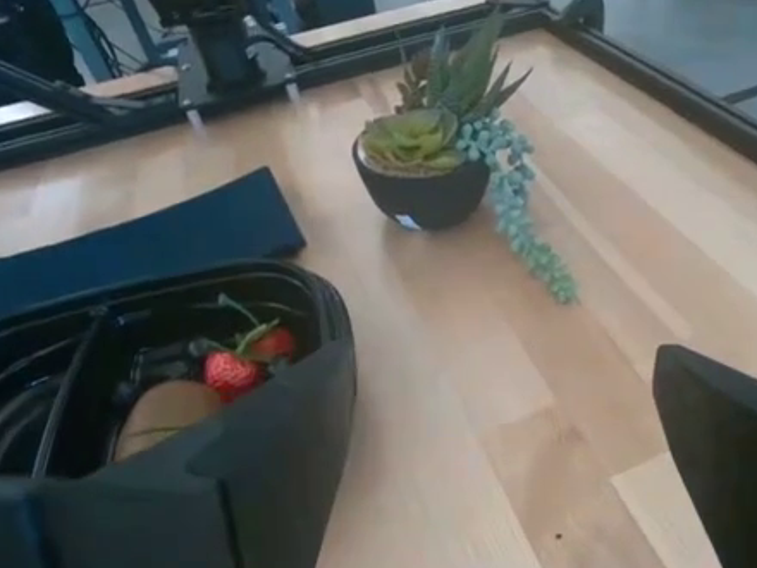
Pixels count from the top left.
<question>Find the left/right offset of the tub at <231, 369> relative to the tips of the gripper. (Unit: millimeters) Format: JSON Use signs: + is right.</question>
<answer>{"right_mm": -129}</answer>
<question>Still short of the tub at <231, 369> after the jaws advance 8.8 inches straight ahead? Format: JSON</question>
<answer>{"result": false}</answer>
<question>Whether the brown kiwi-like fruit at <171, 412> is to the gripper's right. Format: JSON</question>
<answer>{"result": false}</answer>
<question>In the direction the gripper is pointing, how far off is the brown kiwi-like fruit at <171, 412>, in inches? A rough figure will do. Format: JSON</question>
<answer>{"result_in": 5}</answer>
